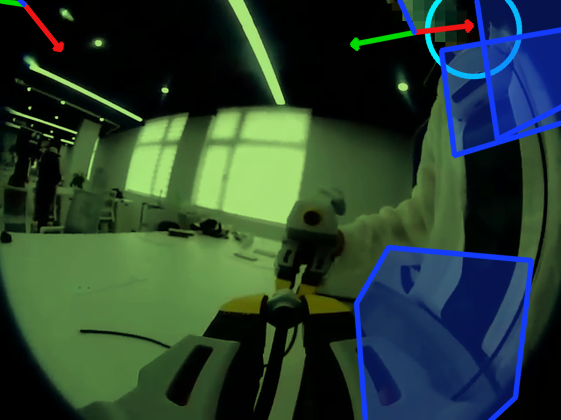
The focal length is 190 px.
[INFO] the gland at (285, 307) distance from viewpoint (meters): 0.09
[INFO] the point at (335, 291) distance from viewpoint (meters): 2.34
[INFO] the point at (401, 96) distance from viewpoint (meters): 1.85
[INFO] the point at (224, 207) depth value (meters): 2.62
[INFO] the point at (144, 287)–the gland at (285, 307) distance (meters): 0.60
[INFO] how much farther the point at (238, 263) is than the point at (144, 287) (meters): 0.55
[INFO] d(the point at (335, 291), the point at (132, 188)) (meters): 4.19
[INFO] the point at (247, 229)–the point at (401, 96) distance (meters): 2.93
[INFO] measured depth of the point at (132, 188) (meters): 2.89
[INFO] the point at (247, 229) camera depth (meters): 2.54
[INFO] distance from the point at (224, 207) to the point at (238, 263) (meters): 1.78
